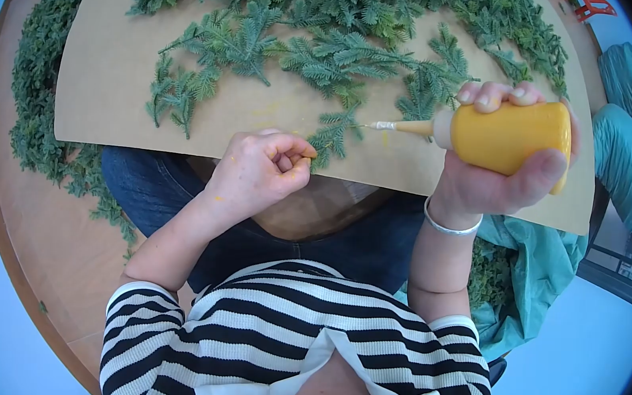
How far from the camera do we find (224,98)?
0.821ft

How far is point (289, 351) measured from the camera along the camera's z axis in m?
0.187

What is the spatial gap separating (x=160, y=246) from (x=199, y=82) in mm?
187

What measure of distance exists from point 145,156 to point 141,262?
0.560ft

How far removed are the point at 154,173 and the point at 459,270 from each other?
44.1 centimetres

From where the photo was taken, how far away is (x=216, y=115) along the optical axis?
255 mm

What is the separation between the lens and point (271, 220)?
520mm

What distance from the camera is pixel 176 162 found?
359mm

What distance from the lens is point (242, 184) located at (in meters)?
0.202

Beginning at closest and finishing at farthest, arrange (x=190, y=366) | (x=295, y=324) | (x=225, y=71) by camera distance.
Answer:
(x=190, y=366)
(x=295, y=324)
(x=225, y=71)

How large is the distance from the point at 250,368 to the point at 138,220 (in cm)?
31.2

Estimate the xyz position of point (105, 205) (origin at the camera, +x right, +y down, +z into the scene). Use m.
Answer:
(-0.496, 0.018, 0.420)

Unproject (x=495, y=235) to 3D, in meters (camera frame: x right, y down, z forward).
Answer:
(0.488, 0.099, 0.527)

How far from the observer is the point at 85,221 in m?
0.437

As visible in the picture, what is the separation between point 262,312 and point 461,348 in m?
0.216

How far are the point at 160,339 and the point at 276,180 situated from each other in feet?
0.574

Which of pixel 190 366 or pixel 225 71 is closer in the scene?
pixel 190 366

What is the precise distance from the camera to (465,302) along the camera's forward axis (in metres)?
0.263

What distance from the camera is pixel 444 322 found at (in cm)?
23.1

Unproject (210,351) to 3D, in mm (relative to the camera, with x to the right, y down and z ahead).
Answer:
(-81, 123, 152)

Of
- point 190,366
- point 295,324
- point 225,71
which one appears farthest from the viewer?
point 225,71

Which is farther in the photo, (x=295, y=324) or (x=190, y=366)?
(x=295, y=324)
